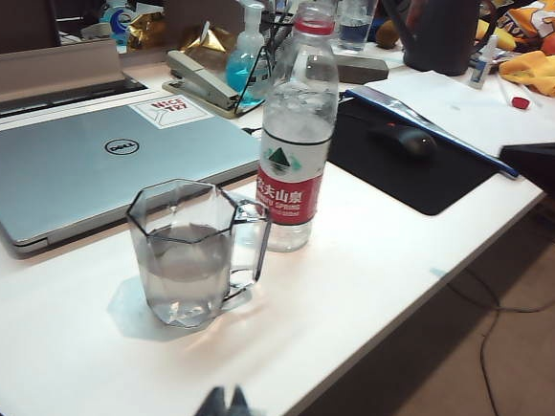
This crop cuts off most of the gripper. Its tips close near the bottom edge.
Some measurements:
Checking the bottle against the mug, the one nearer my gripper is the mug.
